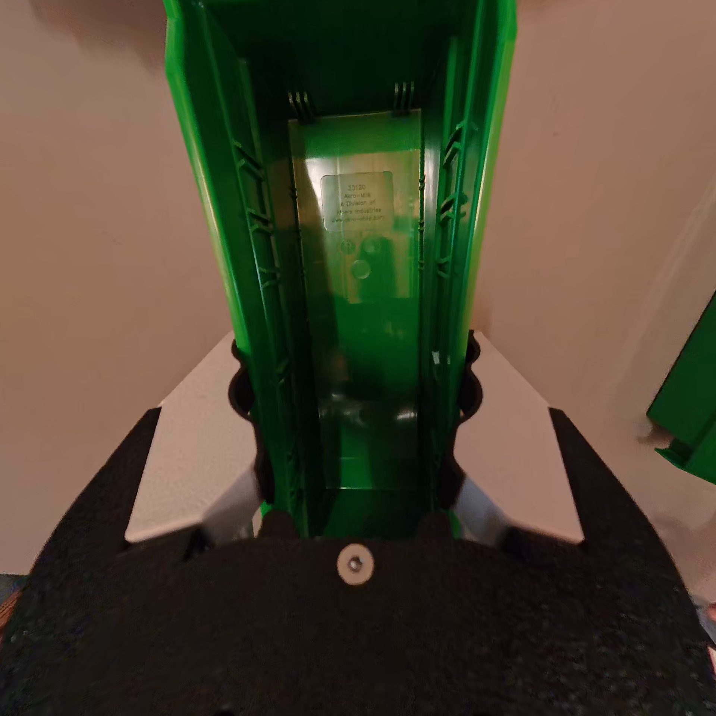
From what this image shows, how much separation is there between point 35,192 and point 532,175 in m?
0.381

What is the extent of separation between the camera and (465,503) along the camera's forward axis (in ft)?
0.228

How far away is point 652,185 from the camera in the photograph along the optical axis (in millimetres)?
210

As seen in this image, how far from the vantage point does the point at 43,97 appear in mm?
216

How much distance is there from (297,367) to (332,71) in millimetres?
141

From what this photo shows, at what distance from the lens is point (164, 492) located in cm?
6.5

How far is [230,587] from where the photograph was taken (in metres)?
0.047

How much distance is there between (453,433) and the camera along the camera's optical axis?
8.0cm

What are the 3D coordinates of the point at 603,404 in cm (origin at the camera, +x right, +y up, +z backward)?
(21.8, -4.2, -26.7)

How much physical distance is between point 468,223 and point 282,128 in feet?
0.394

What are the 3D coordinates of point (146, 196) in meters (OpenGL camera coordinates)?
(-0.165, 0.126, -0.235)

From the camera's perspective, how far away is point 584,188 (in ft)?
0.699

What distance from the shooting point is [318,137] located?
0.537 ft

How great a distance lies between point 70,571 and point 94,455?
0.367 metres

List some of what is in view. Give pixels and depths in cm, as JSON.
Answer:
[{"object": "green bin", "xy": [348, 194], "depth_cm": 17.1}]

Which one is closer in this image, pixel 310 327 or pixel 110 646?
pixel 110 646

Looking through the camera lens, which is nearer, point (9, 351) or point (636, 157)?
point (636, 157)

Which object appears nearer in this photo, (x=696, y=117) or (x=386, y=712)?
(x=386, y=712)
